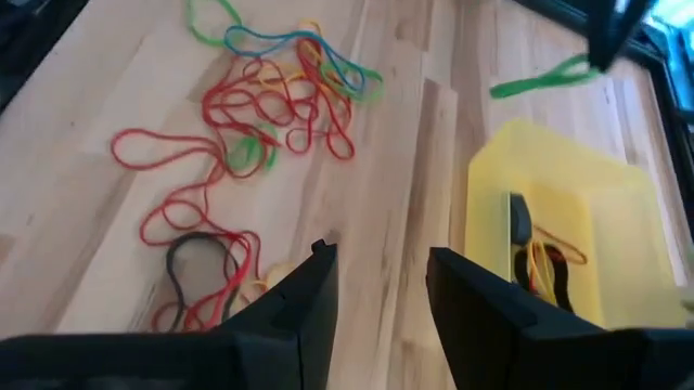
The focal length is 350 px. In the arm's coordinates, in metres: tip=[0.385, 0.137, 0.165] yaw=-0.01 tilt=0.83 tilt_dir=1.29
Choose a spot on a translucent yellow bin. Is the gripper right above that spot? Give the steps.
Translucent yellow bin: pixel (589, 194)
Where the gripper would land: (301, 313)
Gap right in the picture ≈ 0.324 m
Gap up in the picture ≈ 0.142 m
Picture right, in the arm's axes = (cos(yaw), sin(yaw)) = (cos(-0.01), sin(-0.01)) = (1.000, -0.010)
Picture up, in the arm's axes = (-sin(yaw), cos(yaw)) = (0.010, 1.000)
Move = gap right × picture right + gap up × picture up = 0.324 × (1.000, -0.010) + 0.142 × (0.010, 1.000) = (0.325, 0.139) m
Goal = tip + move = (0.385, 0.137) + (0.325, 0.139) = (0.710, 0.276) m
Distance to move = √(0.325² + 0.139²) = 0.353 m
Lined up (within 0.02 m)? 0.353 ≥ 0.02, so no
